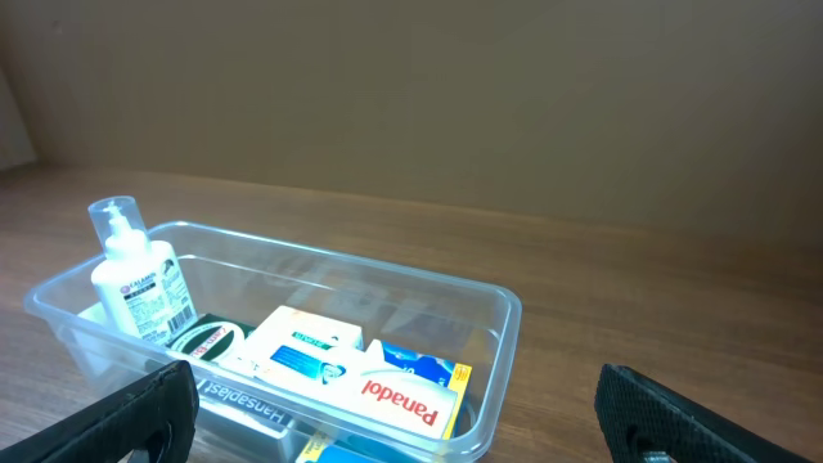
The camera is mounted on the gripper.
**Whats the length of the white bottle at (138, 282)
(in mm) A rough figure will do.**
119 mm

